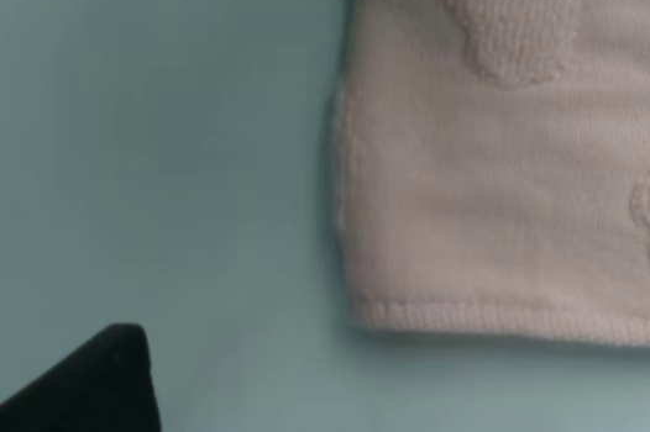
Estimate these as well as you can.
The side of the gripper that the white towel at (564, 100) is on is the right.
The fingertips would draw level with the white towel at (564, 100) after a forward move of 4.2 centimeters.
